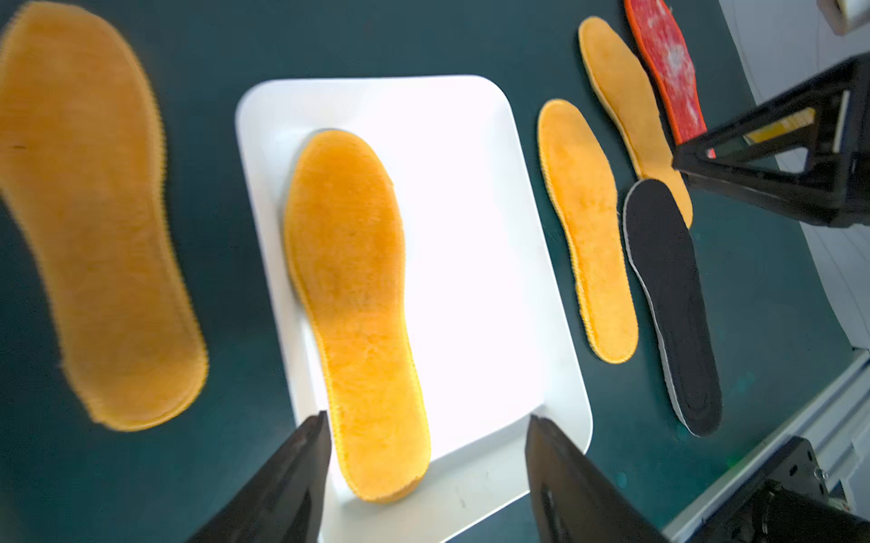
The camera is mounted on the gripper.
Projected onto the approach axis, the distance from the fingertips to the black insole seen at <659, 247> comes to 22 cm.
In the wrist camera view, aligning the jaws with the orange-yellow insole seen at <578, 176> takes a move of 14 cm to the right and 3 cm up.
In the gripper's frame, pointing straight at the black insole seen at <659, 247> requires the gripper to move down.
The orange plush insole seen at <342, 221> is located 15 cm from the end effector's fingertips.
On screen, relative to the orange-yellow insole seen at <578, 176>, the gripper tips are lower.
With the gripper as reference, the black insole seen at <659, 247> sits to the right.
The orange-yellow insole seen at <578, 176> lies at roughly 29 cm from the camera.
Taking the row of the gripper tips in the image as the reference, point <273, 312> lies above it.
